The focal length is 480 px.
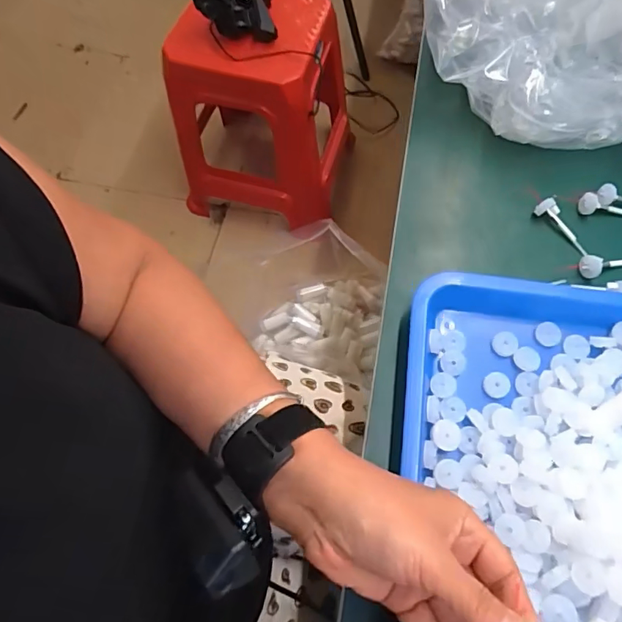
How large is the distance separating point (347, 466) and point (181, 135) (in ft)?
3.326

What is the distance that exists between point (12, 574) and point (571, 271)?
1.644 feet

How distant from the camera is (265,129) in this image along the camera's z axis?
1371mm

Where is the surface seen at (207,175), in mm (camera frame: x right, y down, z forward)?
(-253, -332, 1174)

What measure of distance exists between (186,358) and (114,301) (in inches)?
2.24

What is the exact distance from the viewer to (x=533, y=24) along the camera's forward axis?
45.4cm

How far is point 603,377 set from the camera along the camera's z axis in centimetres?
37.3

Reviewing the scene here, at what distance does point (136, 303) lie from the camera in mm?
314

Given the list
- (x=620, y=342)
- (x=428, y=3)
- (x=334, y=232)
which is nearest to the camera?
(x=620, y=342)

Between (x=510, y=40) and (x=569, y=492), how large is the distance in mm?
419

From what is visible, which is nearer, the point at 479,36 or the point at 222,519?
the point at 222,519

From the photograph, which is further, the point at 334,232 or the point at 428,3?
the point at 334,232

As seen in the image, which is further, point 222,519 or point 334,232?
point 334,232

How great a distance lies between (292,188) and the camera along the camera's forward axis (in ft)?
3.741

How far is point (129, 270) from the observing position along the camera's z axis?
325mm

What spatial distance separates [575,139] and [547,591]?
1.349 ft

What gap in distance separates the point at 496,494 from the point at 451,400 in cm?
7.4

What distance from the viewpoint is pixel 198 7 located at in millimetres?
853

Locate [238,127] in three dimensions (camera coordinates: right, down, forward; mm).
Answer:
(-211, -540, 1393)

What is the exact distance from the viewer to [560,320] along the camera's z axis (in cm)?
41.2

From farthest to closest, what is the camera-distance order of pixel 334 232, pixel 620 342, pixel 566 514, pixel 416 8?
pixel 416 8, pixel 334 232, pixel 620 342, pixel 566 514

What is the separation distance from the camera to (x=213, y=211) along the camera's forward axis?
1328mm

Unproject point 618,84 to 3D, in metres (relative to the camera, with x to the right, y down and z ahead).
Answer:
(0.319, -0.235, 0.465)
